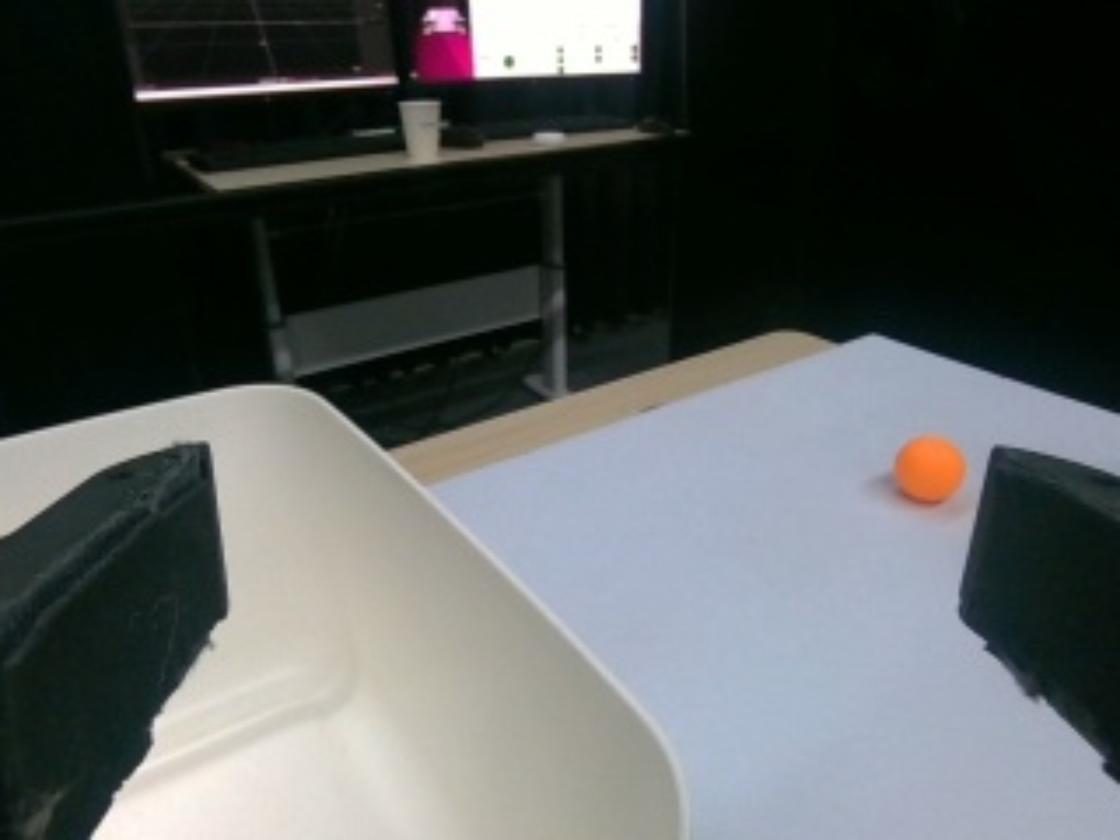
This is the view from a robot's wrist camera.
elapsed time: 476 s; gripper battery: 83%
Input: Taking depth into account, what's the distance between the cup at (418, 127) and the far-off ball at (932, 467)? Report lengths in mm. Number only.
Output: 1229
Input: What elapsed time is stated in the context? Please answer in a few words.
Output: 476 s
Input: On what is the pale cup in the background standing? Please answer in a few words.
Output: On the background desk
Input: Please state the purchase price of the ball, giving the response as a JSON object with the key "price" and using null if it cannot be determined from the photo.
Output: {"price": null}
Input: Determine whether the far-off ball at (932, 467) is narrower than 60 millimeters. Yes or no?
Output: yes
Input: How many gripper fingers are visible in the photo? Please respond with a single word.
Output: Two
